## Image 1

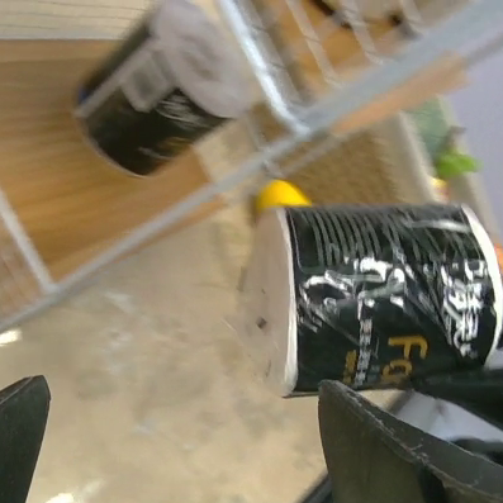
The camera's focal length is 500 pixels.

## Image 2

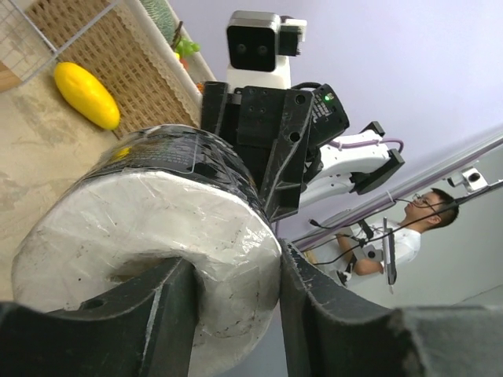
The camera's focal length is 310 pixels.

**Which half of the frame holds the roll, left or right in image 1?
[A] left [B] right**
[B] right

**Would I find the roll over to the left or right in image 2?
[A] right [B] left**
[B] left

